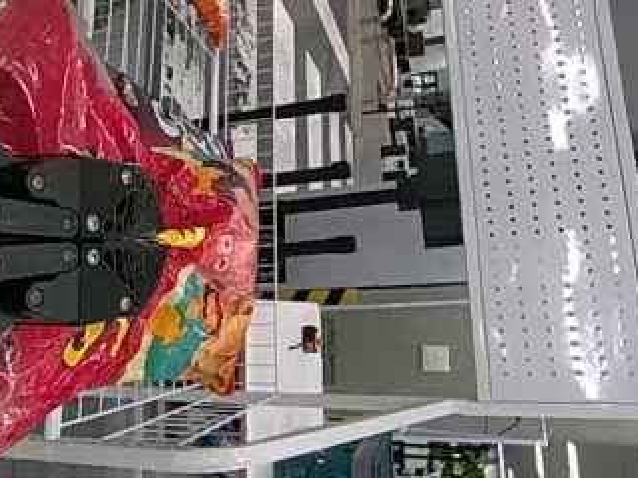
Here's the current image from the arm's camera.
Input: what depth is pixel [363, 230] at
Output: Pixel [363, 230] sits about 85.8 inches away.
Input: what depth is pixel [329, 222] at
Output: Pixel [329, 222] sits about 87.9 inches away.
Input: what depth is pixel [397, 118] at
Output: Pixel [397, 118] sits about 343.5 inches away.
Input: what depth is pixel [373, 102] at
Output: Pixel [373, 102] sits about 298.9 inches away.
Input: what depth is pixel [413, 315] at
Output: Pixel [413, 315] sits about 83.3 inches away.
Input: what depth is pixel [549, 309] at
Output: Pixel [549, 309] sits about 19.1 inches away.
